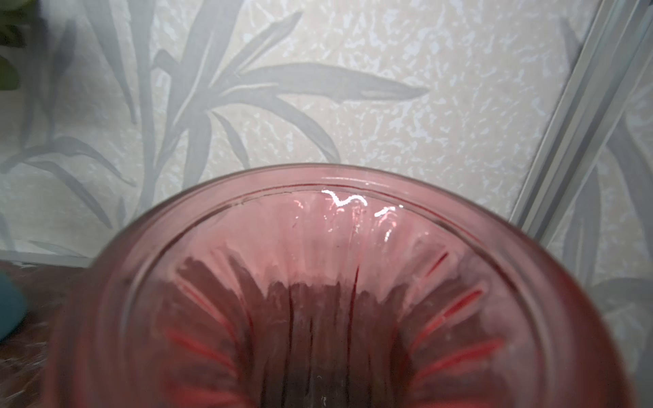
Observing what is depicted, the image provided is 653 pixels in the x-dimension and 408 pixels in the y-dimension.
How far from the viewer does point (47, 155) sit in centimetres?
33.4

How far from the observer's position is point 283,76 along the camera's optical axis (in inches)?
10.45

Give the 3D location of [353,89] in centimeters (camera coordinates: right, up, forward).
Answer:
(4.1, 12.5, 26.4)

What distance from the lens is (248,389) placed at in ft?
0.211

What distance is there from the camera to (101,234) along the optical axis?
15.02 inches

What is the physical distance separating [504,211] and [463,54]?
19.2 cm

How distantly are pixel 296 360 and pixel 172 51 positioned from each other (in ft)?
1.079

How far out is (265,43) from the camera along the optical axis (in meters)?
0.253

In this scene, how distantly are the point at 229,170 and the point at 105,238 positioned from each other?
10.28 inches

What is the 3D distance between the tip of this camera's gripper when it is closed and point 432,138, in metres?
0.262

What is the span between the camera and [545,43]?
0.227 metres

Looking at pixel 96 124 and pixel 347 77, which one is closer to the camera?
pixel 347 77

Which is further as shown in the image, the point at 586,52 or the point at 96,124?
the point at 96,124

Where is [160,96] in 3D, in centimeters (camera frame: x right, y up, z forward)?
(-19.7, 12.8, 28.7)

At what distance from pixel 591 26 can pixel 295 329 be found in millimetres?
361

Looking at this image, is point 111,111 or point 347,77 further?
point 111,111

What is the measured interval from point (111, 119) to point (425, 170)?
41.8cm

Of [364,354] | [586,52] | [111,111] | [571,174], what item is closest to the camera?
[364,354]

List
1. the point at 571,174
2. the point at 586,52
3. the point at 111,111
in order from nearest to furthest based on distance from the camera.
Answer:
the point at 586,52
the point at 571,174
the point at 111,111

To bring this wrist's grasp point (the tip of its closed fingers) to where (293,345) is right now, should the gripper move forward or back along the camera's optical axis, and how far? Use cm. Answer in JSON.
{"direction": "back", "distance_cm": 1.8}

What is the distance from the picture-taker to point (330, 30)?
24.3 centimetres

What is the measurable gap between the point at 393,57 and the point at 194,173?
0.288 meters

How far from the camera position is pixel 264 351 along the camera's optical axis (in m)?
0.073

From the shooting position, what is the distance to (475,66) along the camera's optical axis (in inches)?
9.54

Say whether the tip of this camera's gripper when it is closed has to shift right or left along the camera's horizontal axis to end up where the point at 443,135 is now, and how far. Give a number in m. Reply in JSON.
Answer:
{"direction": "right", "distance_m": 0.151}

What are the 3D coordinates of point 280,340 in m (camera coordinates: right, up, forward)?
(-0.013, -0.042, 0.076)

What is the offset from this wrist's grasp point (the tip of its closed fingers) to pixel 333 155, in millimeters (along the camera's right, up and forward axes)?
(21, 112, 203)
